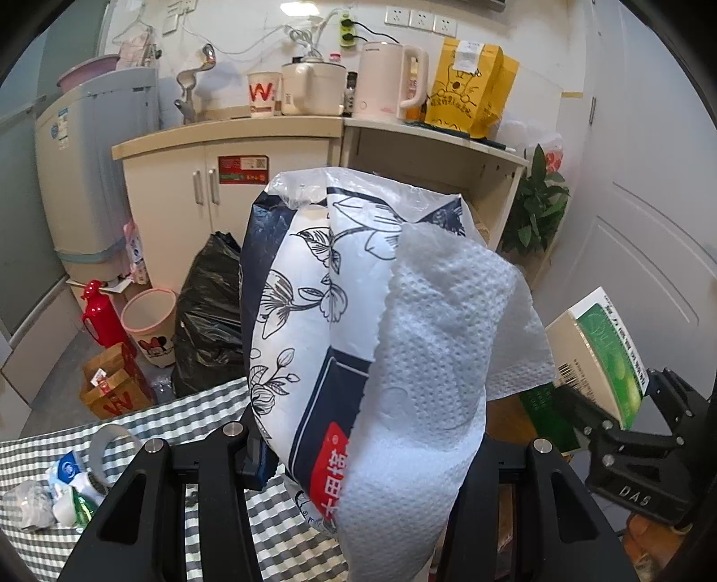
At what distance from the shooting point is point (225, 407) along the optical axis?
0.29 metres

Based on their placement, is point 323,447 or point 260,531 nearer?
point 323,447

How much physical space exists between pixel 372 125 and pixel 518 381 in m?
0.63

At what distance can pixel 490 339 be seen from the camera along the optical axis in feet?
0.20

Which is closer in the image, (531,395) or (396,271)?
(396,271)

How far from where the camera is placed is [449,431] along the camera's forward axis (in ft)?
0.20

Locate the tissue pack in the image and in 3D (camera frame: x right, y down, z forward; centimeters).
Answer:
(323, 314), at (-0.7, 0.2, 8.0)

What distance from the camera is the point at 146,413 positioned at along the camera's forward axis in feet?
0.87

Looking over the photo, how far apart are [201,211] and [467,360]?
818mm

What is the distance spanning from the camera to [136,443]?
23.4cm

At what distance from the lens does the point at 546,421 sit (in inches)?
5.47

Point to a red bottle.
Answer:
[101, 314]

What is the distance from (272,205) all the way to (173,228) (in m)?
0.84

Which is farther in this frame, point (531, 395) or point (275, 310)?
point (531, 395)

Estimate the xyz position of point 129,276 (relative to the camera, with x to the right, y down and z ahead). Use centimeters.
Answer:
(-85.9, -12.2, 83.6)

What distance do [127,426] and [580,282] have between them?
115.7 centimetres

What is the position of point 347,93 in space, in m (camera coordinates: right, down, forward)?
(0.000, -0.603, 0.608)

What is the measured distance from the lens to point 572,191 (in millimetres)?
680

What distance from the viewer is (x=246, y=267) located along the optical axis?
9.5 cm

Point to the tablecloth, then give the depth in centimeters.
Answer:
(202,412), 28.5 centimeters

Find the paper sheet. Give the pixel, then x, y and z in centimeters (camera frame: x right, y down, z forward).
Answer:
[430, 381], at (1.9, 1.7, 6.1)
